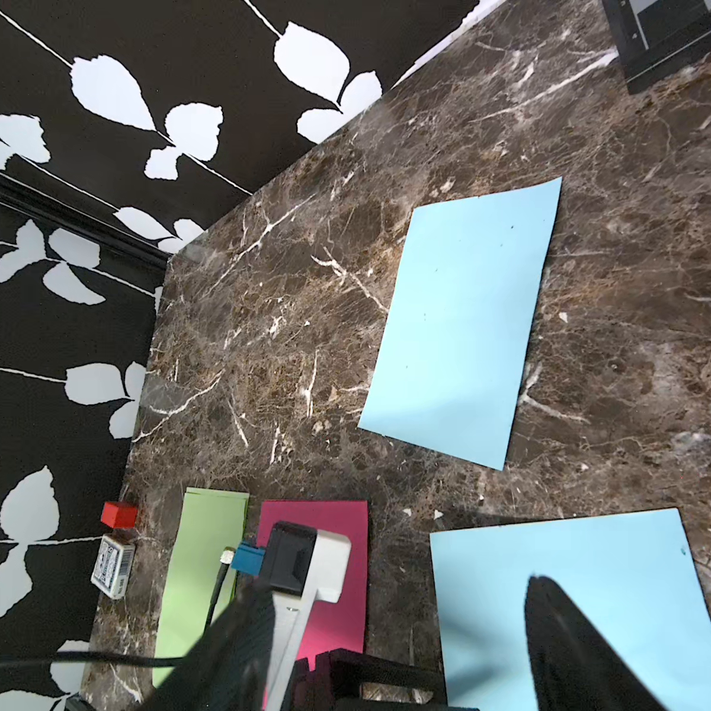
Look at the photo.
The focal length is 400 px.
The pink sheet at 335,630 sits 332mm from the camera.
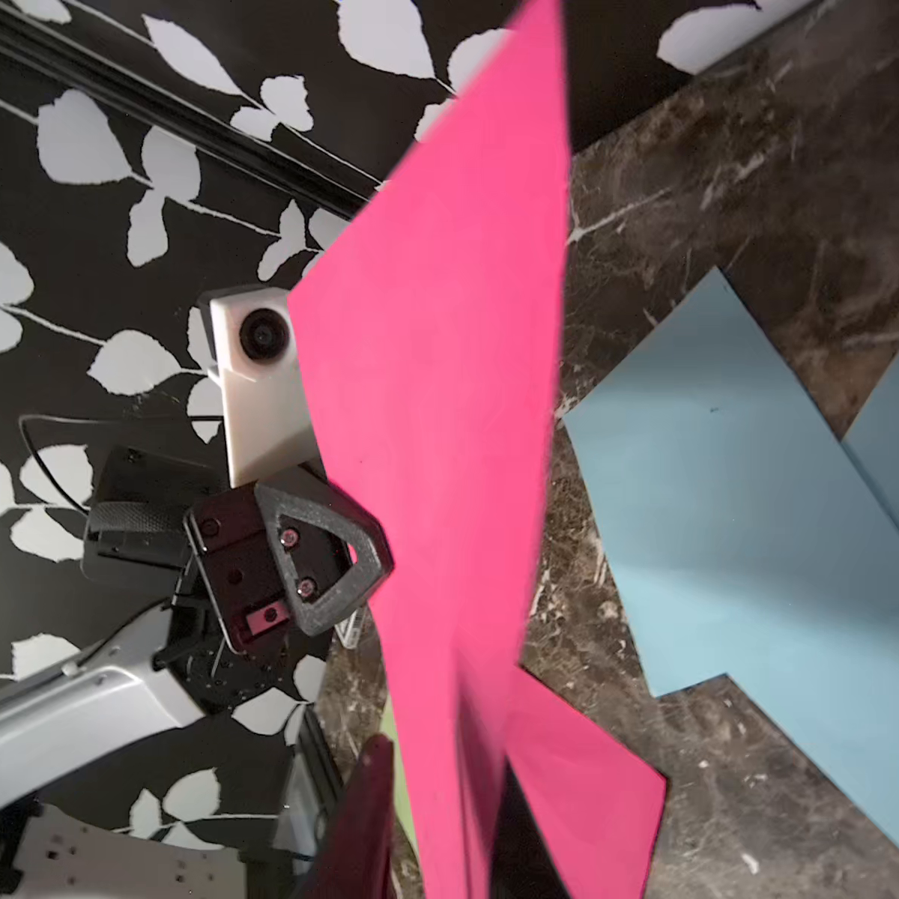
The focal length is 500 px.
The blue sheet at 745,529 sits 276mm from the camera.
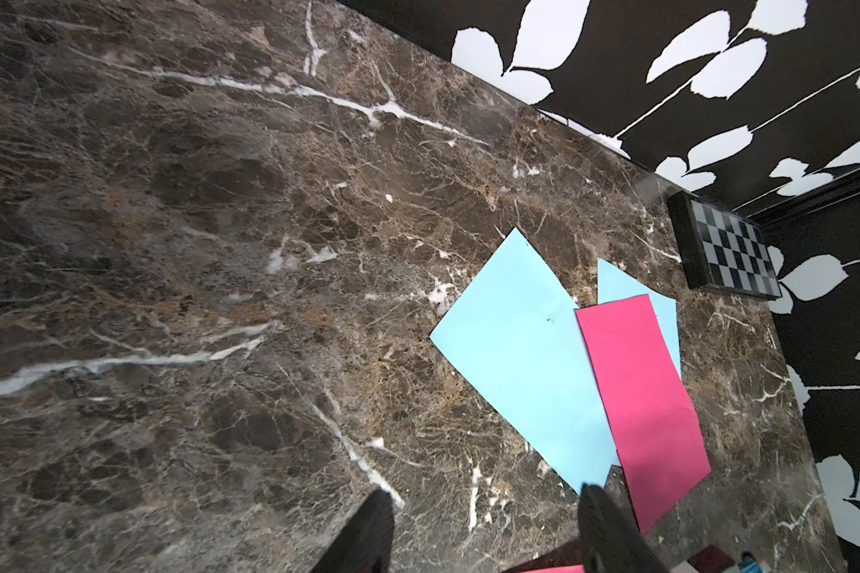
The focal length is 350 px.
The hot pink sheet at 644,395 sits 389mm from the camera.
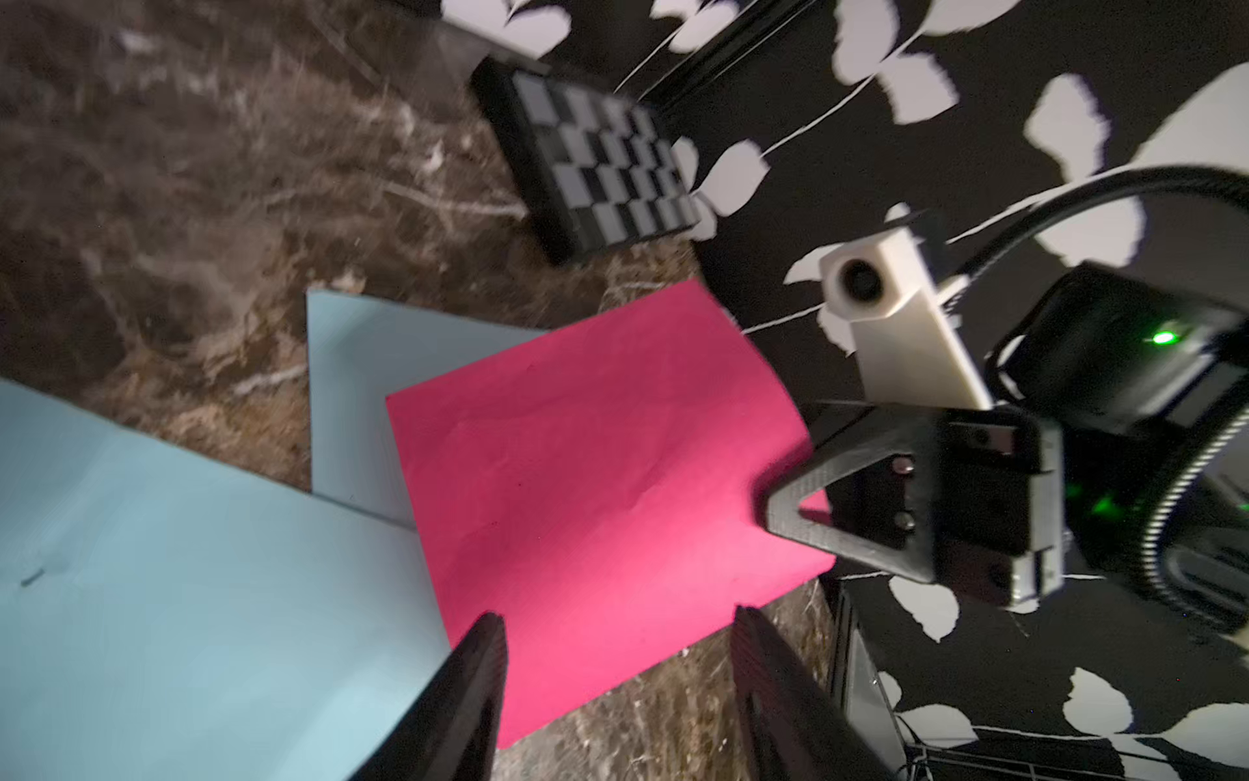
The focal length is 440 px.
The pink sheet sits 156mm from the camera.
